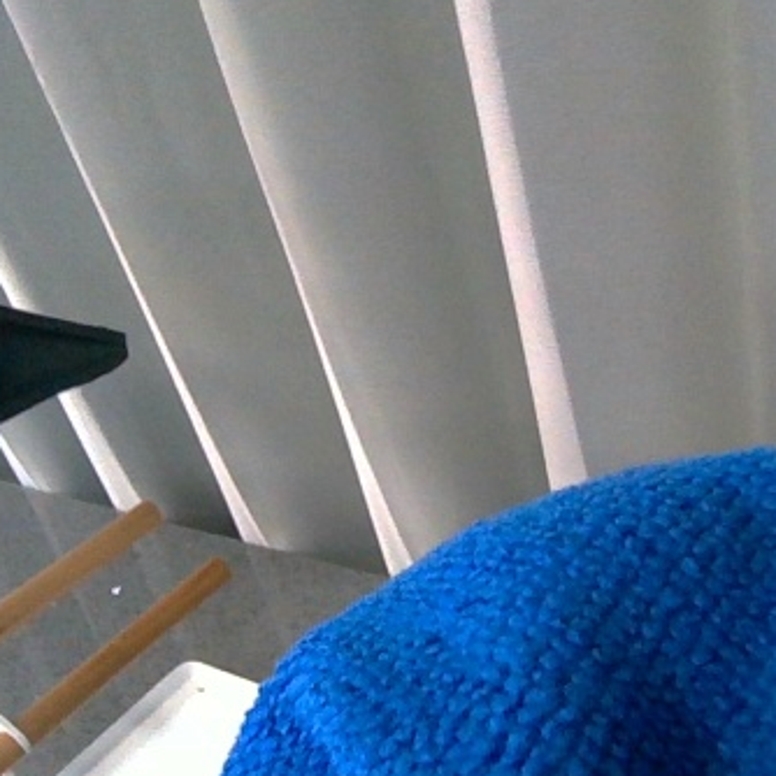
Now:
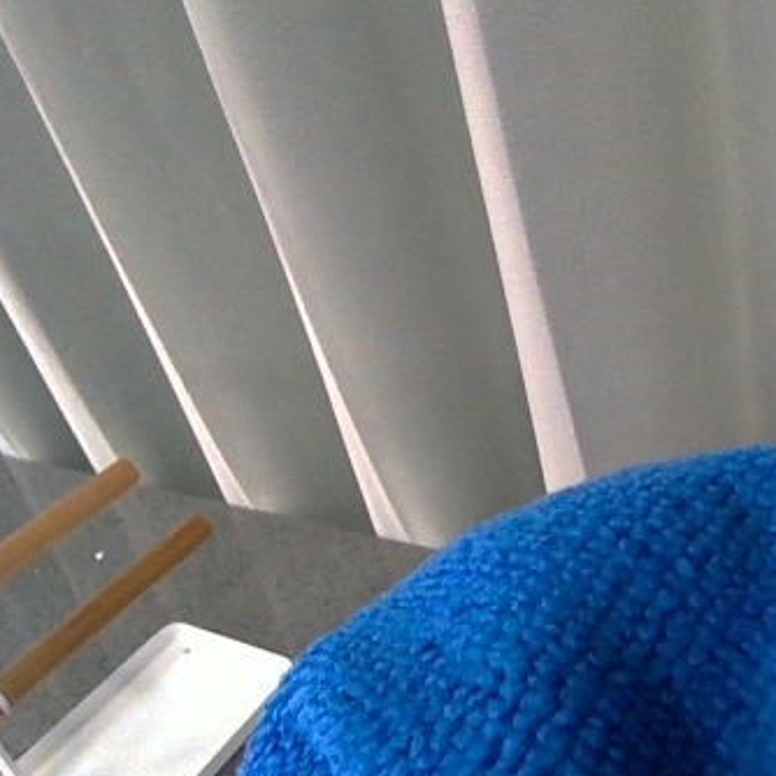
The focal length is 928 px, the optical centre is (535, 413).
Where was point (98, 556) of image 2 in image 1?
[115, 592]
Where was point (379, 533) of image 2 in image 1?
[391, 570]
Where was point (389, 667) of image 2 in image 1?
on the gripper
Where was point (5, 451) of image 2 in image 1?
[25, 482]
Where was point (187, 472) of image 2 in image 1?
[203, 507]
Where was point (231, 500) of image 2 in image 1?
[246, 537]
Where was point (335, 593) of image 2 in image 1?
hidden
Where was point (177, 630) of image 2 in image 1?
[192, 669]
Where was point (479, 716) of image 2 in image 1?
on the gripper
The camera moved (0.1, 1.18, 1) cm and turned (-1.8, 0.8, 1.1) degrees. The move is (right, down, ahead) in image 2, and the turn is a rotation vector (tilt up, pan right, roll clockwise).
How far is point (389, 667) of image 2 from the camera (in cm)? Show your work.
Same point in image 1: it moves with the camera, so can't triangulate
Depth ≈ 8.0 cm
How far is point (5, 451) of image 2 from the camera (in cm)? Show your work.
Same point in image 1: (25, 482)
Lens distortion: small
Without the rotation = (25, 482) rotated by (1.8, -0.8, -1.1) degrees = (10, 463)
Parallax in y = 463 - 451 = 12 px
Pixels from centre = 463 - 413 = 50 px
Depth = (focal length * move down - pixels from centre * move ahead) / parallax = (928 * 1.18 - 50 * 1) / 12 = (1095.04 - 50) / 12 = 1045.04 / 12 = 87.1 cm
